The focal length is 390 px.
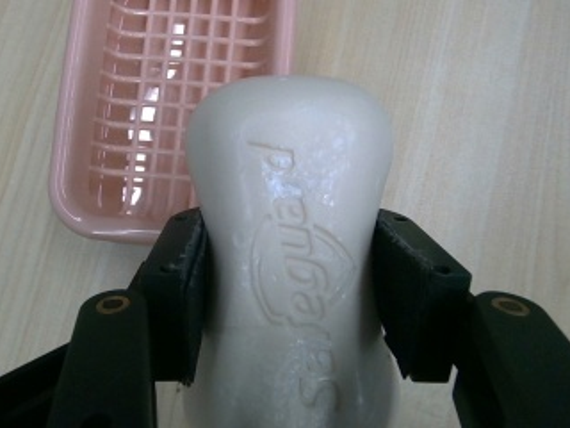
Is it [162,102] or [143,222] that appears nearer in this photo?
[143,222]

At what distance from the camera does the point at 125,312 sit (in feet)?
0.206

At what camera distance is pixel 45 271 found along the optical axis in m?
0.160

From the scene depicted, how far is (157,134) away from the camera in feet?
0.506

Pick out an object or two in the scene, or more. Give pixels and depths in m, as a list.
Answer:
- pink grid-bottomed soap dish (170,115): 0.156 m

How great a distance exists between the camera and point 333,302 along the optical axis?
7.3 centimetres

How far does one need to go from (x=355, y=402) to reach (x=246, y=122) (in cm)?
5.6

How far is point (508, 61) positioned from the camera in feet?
0.596

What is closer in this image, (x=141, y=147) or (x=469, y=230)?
(x=141, y=147)

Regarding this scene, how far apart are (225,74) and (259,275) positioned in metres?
0.115

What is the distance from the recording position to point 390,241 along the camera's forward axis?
81 mm

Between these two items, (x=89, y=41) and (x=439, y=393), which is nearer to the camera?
(x=89, y=41)

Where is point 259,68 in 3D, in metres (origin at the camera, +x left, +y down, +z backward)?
(0.011, -0.059, -0.155)

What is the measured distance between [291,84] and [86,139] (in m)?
0.100

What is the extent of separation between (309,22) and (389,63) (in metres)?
0.041

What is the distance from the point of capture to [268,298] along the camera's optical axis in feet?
0.235

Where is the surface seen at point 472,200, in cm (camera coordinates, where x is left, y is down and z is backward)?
(-8.1, -0.6, -17.6)

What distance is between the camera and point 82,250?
0.532 feet
